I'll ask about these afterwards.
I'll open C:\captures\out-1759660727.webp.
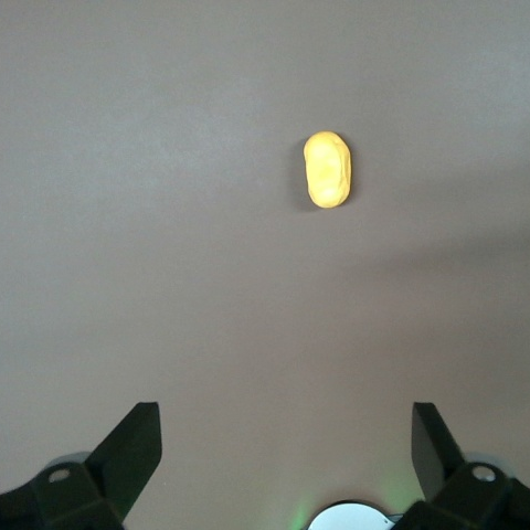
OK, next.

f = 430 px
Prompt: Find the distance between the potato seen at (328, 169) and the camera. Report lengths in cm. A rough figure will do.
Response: 52 cm

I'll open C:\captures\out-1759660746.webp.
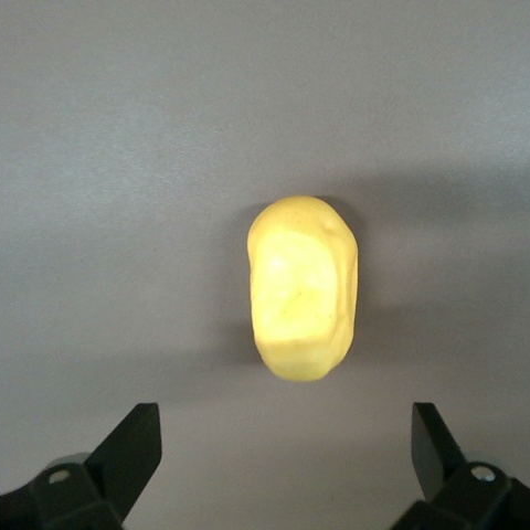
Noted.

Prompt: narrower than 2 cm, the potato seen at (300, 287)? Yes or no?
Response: no

